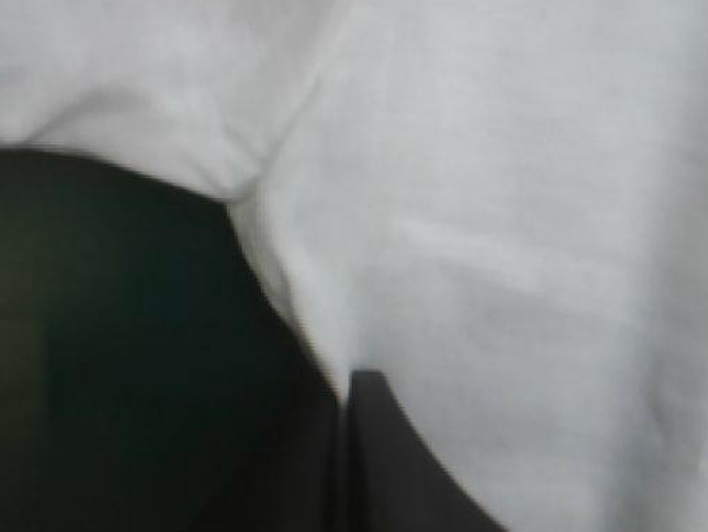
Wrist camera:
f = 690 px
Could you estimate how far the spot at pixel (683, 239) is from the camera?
Roughly 12.2 cm.
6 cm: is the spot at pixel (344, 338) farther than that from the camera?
Yes.
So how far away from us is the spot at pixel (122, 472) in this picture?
Roughly 12.2 cm.
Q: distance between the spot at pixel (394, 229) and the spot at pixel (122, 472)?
Roughly 6.3 cm.
